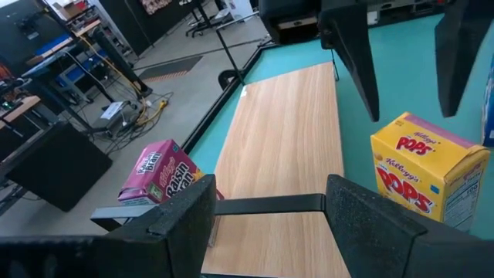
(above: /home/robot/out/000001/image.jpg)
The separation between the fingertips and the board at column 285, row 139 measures 28cm.
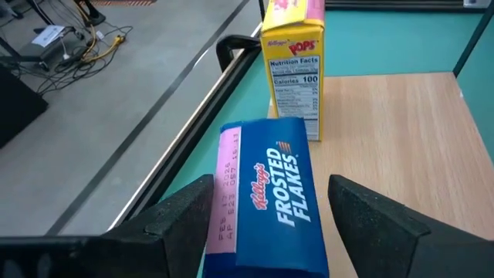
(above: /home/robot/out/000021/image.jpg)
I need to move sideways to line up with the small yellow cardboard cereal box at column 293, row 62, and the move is 2cm to the right.
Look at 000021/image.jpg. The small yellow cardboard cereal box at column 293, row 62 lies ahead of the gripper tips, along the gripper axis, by 9cm.
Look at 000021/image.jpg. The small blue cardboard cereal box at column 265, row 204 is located 2cm from the end effector's fingertips.
